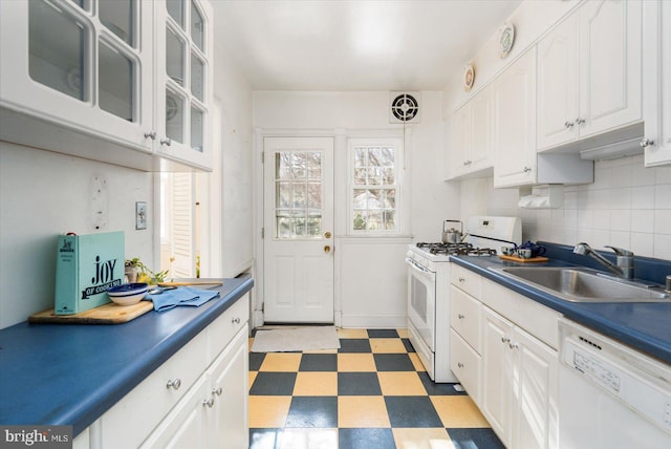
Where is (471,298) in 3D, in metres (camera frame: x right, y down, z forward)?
(0.84, 0.46, 1.93)

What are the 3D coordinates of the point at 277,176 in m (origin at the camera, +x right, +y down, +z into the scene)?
(-0.63, -0.52, 3.38)

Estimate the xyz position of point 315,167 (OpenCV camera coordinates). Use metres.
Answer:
(-0.22, -0.62, 3.37)

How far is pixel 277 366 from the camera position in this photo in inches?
98.1

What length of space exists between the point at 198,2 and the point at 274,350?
2527 millimetres

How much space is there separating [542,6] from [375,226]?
2199 millimetres

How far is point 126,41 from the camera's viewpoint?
3.19ft

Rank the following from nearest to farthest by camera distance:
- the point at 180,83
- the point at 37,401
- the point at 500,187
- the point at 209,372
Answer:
the point at 37,401, the point at 209,372, the point at 180,83, the point at 500,187

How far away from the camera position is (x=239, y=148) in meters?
2.89

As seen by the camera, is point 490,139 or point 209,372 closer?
point 209,372

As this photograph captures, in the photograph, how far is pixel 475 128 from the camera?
8.34 ft

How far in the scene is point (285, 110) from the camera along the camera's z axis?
3.33 metres

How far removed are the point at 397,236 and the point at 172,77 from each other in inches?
102

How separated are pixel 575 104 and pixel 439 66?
157 centimetres

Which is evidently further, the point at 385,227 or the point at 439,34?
the point at 385,227

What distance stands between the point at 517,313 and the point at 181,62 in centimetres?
182

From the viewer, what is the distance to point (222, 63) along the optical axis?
95.9 inches

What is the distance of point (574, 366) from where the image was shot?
41.4 inches

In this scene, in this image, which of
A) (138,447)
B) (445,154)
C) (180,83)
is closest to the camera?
(138,447)

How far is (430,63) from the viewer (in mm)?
2732

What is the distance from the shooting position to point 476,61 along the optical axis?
254 cm

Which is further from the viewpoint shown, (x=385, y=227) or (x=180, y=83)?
(x=385, y=227)

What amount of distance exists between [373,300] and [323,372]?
1.13 metres
